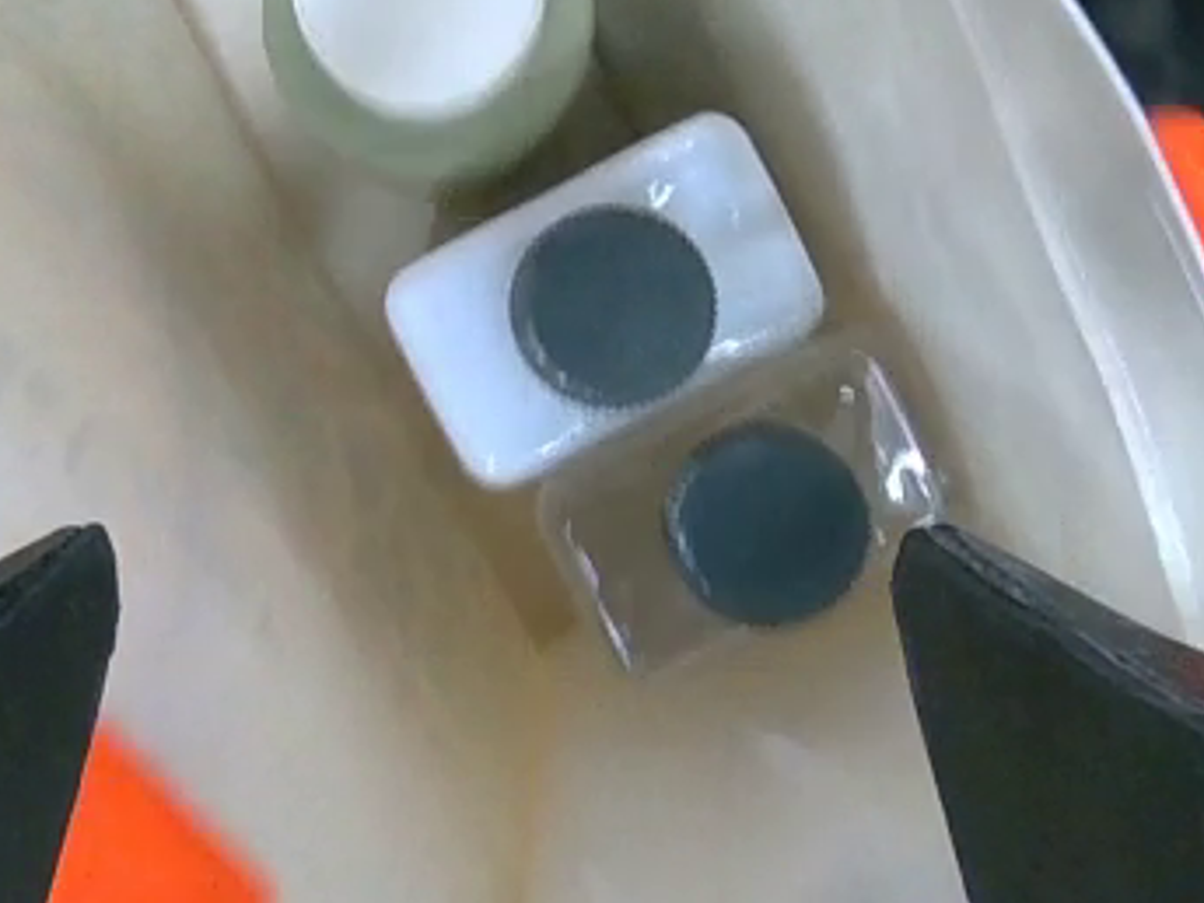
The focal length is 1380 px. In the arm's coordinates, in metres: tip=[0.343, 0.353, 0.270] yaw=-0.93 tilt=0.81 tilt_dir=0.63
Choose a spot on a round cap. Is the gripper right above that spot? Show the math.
Round cap: pixel (768, 523)
Where the gripper would land: (504, 439)
Gap right in the image ≈ 0.046 m
Gap up in the image ≈ -0.014 m
Image right, in the arm's axes = (cos(yaw), sin(yaw)) = (cos(-0.93), sin(-0.93)) = (0.598, -0.802)
Image up, in the arm's axes = (-sin(yaw), cos(yaw)) = (0.802, 0.598)
Move = gap right · image right + gap up · image up = 0.046 · (0.598, -0.802) + (-0.014) · (0.802, 0.598) = (0.016, -0.045) m
Target = tip + move = (0.343, 0.353) + (0.016, -0.045) = (0.359, 0.308) m
Distance to move = √(0.016² + (-0.045)²) = 0.048 m
Lined up (within 0.02 m)? 0.048 ≥ 0.02, so no
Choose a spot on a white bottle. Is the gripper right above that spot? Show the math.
White bottle: pixel (652, 271)
Where the gripper would land: (504, 439)
Gap right in the image ≈ 0.025 m
Gap up in the image ≈ 0.030 m
Image right, in the arm's axes = (cos(yaw), sin(yaw)) = (cos(-0.93), sin(-0.93)) = (0.598, -0.802)
Image up, in the arm's axes = (-sin(yaw), cos(yaw)) = (0.802, 0.598)
Move = gap right · image right + gap up · image up = 0.025 · (0.598, -0.802) + 0.030 · (0.802, 0.598) = (0.039, -0.002) m
Target = tip + move = (0.343, 0.353) + (0.039, -0.002) = (0.382, 0.351) m
Distance to move = √(0.039² + (-0.002)²) = 0.039 m
Lined up (within 0.02 m)? 0.039 ≥ 0.02, so no
